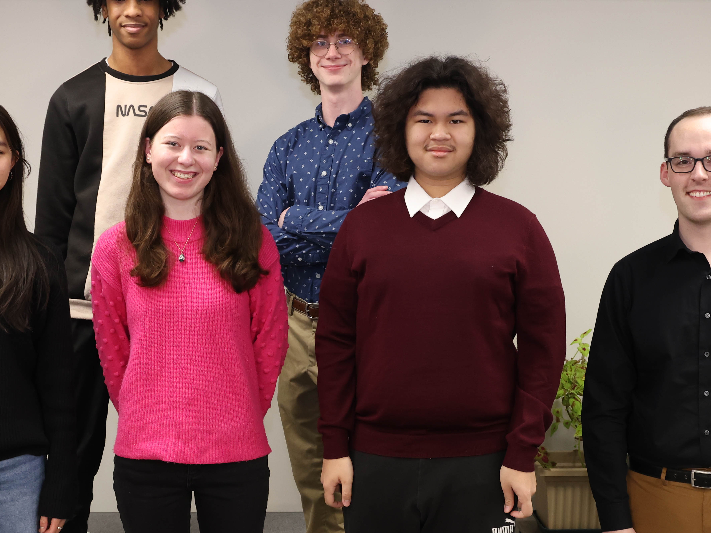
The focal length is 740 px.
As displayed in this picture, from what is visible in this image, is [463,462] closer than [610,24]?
Yes

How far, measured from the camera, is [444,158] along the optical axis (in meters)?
1.59

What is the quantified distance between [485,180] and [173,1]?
1.10 meters

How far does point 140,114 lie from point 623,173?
1.80m

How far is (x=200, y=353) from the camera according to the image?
1.60m

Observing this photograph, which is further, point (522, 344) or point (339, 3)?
point (339, 3)

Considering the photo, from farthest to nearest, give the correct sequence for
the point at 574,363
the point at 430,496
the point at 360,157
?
the point at 574,363 > the point at 360,157 > the point at 430,496

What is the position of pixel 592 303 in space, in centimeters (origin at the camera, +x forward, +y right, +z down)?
(285, 90, 14)

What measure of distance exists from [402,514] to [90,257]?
3.53 ft

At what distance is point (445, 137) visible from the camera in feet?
5.20

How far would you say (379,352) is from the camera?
154 centimetres

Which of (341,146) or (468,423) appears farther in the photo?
(341,146)

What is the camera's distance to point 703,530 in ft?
5.44

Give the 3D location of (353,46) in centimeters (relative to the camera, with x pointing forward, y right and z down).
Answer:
(210, -1, -62)

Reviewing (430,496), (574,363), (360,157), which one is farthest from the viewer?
(574,363)

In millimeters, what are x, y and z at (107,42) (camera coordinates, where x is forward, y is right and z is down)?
(2709, -915, -829)

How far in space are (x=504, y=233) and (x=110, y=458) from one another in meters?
1.89

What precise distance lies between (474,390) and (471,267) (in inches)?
9.9

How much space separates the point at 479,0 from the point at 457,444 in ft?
6.04

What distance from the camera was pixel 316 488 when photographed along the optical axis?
208 cm

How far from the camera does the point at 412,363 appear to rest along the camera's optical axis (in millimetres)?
1510

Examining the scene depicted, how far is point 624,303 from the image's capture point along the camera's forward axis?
1790mm

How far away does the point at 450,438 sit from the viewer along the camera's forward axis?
1515 mm
